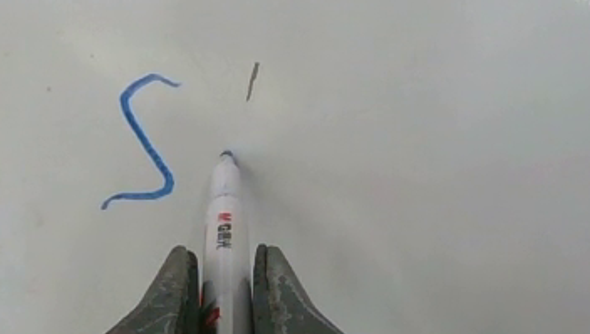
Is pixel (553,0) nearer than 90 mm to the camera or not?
no
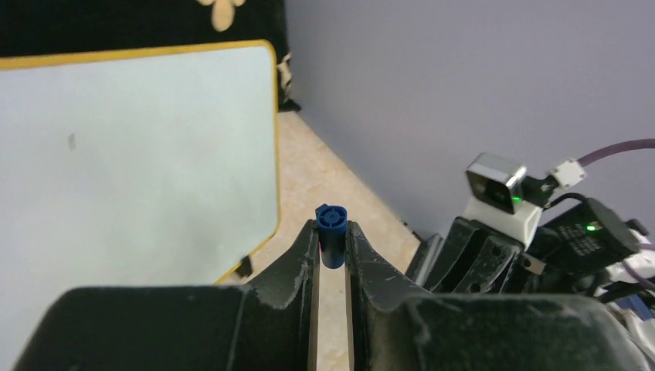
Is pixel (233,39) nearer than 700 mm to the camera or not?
yes
